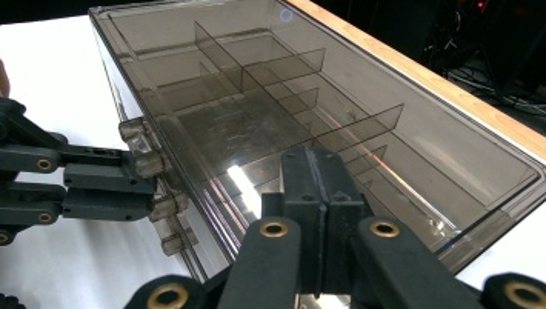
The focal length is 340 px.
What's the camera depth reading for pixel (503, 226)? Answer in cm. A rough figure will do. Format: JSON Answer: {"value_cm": 11}
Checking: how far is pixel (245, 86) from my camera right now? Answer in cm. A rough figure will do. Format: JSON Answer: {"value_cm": 21}
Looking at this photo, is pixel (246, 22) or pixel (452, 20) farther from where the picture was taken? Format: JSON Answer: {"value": "pixel (452, 20)"}
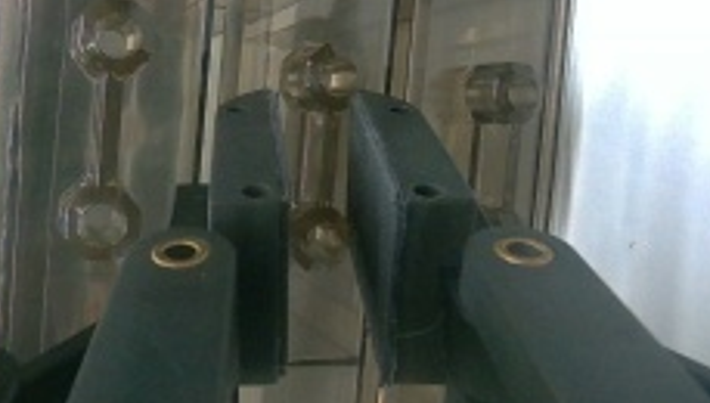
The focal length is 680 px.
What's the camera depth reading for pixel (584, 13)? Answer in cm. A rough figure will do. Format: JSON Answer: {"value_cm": 13}
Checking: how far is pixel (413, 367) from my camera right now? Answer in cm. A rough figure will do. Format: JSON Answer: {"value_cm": 8}
